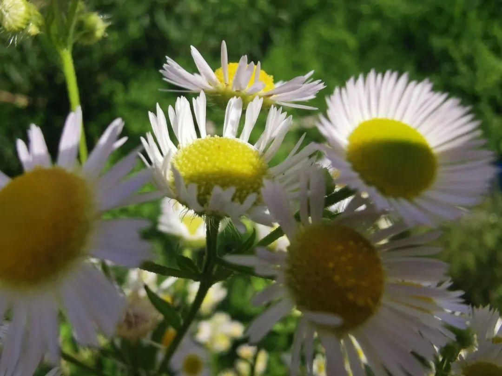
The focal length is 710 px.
[request] What's the distance to the green leaf @ [164, 308] from the camera position (m)? Round it.
[reply] 0.07 m
[request] How far is the green leaf @ [164, 308] to the yellow disc floret @ [335, 273] (m)? Round it.
[reply] 0.02 m
[request] Check: the surface at [99, 161] nearer than 0.03 m to camera? Write 1 for yes and 0 for no.
[reply] 0
